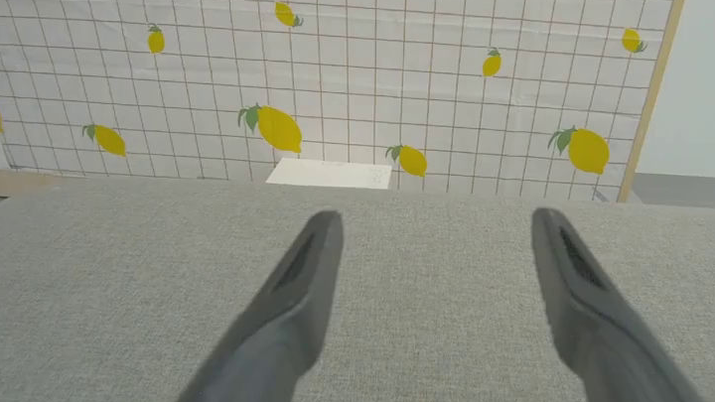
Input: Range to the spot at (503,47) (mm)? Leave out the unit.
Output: 824
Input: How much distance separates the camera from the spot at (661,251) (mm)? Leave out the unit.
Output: 344
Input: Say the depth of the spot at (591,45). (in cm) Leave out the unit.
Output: 79.9
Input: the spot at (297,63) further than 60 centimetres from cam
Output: Yep.
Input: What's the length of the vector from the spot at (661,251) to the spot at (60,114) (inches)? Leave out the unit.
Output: 42.2
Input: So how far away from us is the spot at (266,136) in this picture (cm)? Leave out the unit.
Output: 97.8
